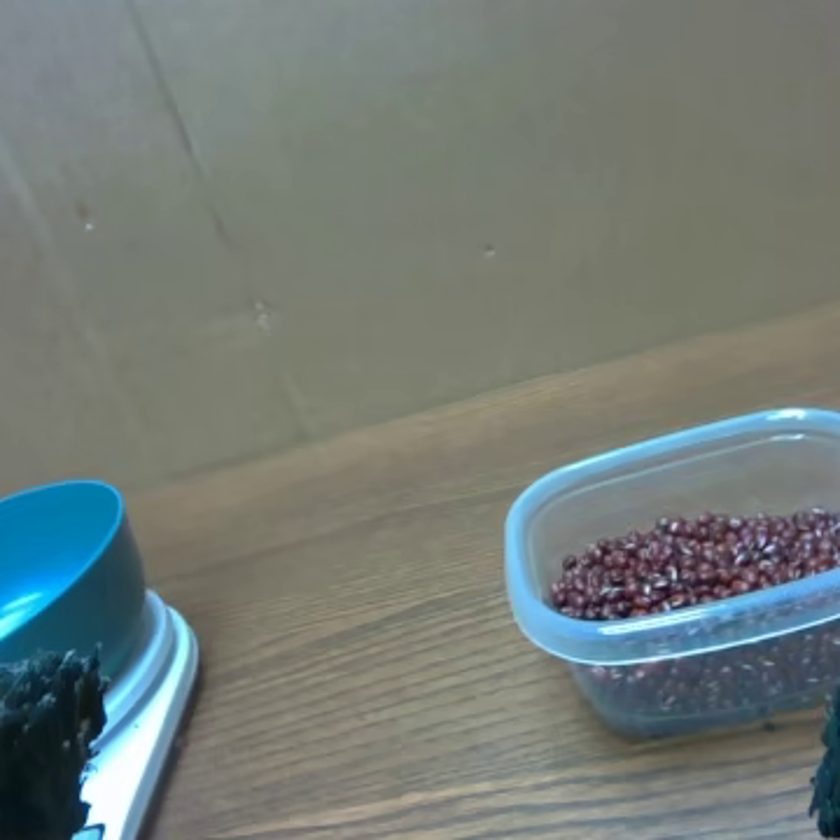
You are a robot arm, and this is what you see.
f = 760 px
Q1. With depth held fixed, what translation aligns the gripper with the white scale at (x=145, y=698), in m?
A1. left: 0.156 metres, down: 0.200 metres

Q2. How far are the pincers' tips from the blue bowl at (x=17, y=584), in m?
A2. 0.425 metres

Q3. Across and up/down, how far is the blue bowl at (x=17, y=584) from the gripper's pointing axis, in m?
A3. left: 0.260 metres, down: 0.194 metres

